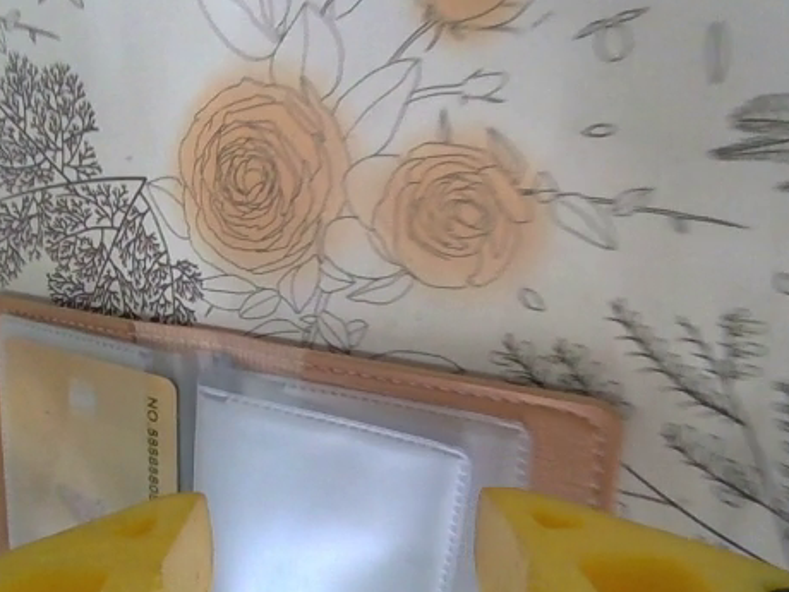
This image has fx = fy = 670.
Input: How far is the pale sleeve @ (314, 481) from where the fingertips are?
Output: About 4.2 centimeters.
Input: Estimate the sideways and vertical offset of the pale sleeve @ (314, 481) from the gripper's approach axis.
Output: Left 0.5 centimeters / down 2.4 centimeters.
